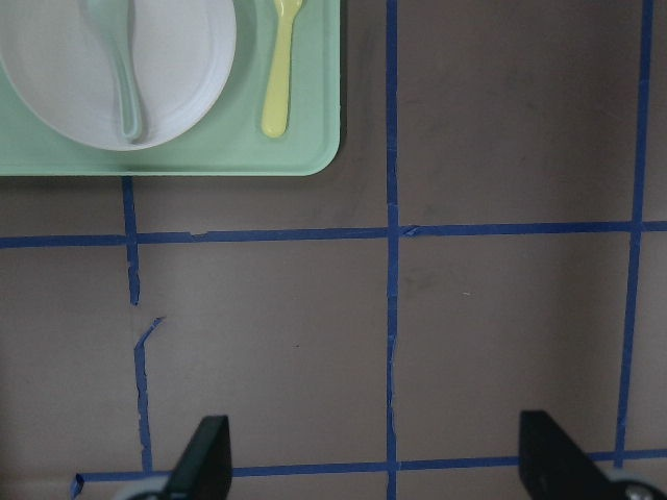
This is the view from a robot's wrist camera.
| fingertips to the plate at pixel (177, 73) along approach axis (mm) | 285 |
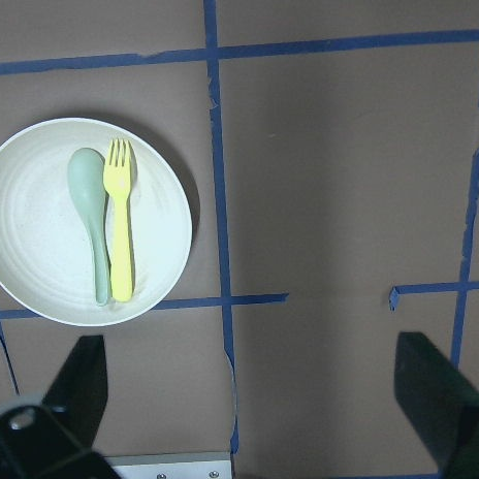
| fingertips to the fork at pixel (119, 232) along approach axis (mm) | 291 |
